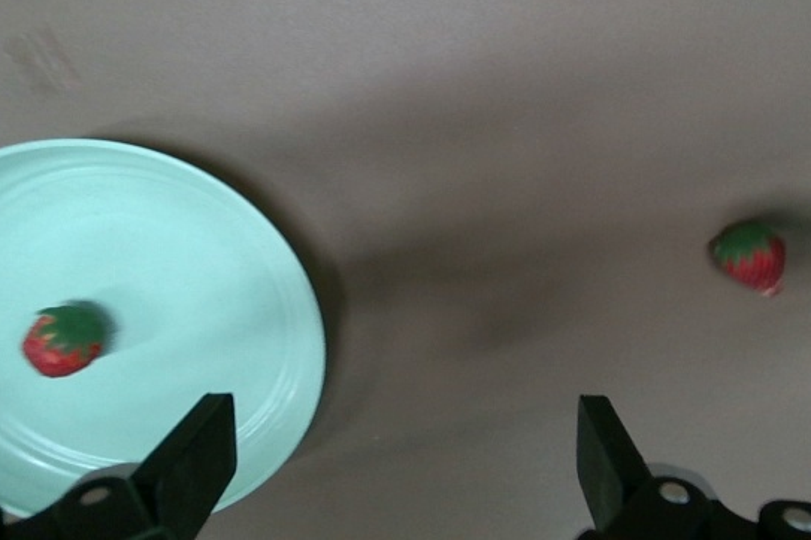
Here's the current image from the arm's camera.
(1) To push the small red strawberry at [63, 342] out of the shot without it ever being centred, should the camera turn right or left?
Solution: right
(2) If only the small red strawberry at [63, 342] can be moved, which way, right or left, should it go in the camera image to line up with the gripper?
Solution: right
